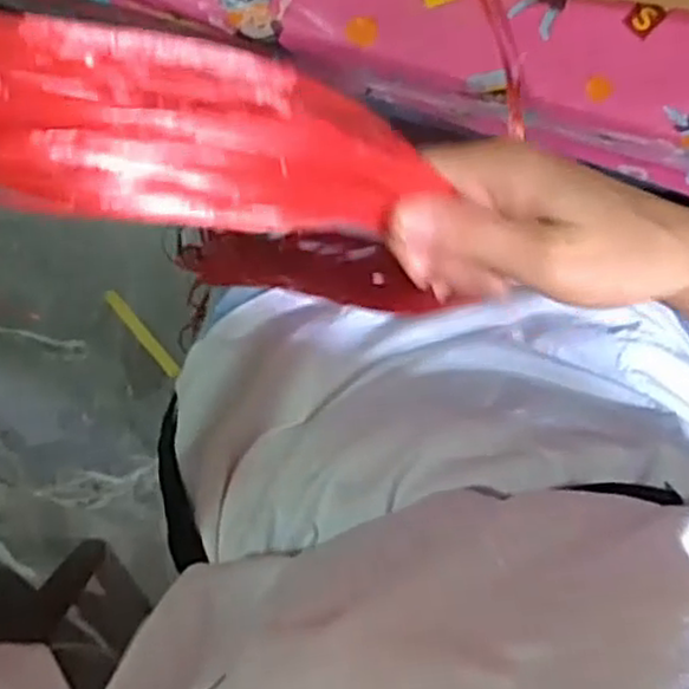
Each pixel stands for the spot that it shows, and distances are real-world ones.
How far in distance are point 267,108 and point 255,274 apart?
0.318m

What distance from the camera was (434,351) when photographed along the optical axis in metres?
0.561

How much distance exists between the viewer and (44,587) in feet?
3.808

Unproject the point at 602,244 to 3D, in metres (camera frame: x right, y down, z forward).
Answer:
(0.091, -0.038, 0.297)

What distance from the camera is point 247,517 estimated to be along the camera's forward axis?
1.611 feet

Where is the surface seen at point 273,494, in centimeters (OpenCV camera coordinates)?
(-4.2, 8.1, 48.4)

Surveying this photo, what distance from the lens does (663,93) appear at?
0.422 meters

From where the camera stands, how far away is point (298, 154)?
25.8 cm

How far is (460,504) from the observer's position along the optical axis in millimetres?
414

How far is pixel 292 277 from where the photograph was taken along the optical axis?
518mm

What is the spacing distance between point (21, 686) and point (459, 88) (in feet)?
1.123

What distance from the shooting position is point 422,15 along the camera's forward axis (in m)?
0.422

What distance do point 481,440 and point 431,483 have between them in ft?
0.131

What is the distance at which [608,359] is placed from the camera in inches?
22.64

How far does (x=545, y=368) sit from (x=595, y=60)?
210 millimetres

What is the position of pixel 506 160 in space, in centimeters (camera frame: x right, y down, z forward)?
(5.9, -6.9, 29.7)

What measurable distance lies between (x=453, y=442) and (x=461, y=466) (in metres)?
0.015
